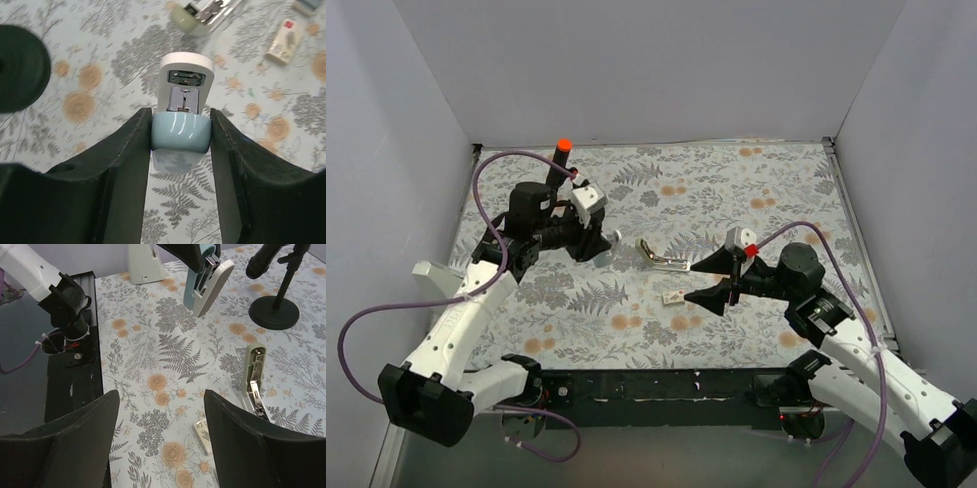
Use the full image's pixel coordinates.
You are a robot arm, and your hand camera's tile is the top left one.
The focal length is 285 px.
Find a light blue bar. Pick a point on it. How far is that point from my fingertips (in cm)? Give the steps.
Where the fingertips would meet: at (181, 115), depth ≈ 14.9 cm
Light blue bar: at (180, 131), depth ≈ 12.3 cm
Forward = object depth - fingertip depth = 12.3 - 14.9 = -2.6 cm
Right of the fingertips ≈ 0.0 cm
Down from the fingertips ≈ 0.4 cm
Distance = √(forward² + right² + down²) = √((-2.6)² + 0.0² + 0.4²) = 2.6 cm
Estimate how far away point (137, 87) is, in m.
0.362
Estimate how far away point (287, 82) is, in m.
0.368
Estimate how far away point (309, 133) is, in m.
0.359
